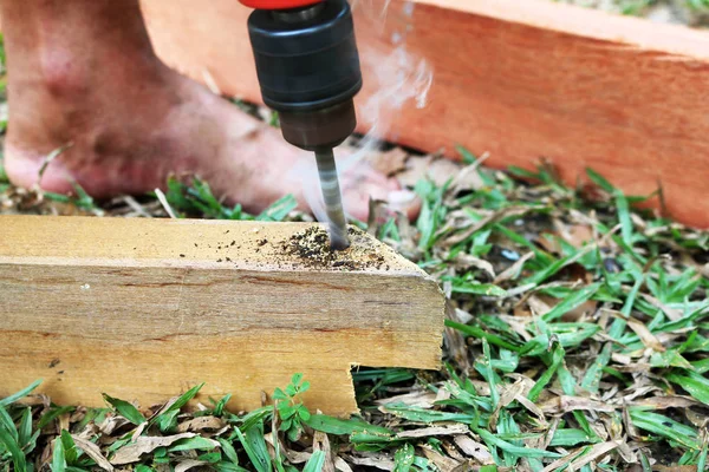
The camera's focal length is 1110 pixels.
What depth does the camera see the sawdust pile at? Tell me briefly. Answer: Close to 17.9 inches.
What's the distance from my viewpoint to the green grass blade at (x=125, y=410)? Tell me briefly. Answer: Roughly 19.5 inches from the viewpoint.
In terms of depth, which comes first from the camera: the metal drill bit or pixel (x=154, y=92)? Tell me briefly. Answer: The metal drill bit, it seems.
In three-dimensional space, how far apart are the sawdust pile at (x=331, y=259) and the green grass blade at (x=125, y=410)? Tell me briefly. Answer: Around 4.8 inches, point to point.
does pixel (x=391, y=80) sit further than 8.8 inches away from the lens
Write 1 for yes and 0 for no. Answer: 1
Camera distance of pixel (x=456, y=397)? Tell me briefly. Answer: Looks like 19.6 inches.
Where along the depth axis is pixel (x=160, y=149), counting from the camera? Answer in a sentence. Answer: I'd estimate 25.6 inches.
